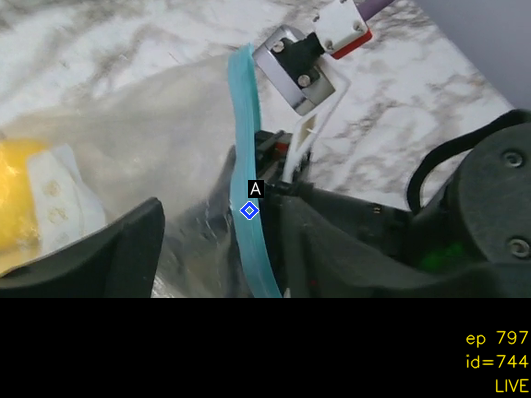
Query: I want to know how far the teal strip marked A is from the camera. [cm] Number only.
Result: 15.7
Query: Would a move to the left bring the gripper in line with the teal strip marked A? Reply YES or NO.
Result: NO.
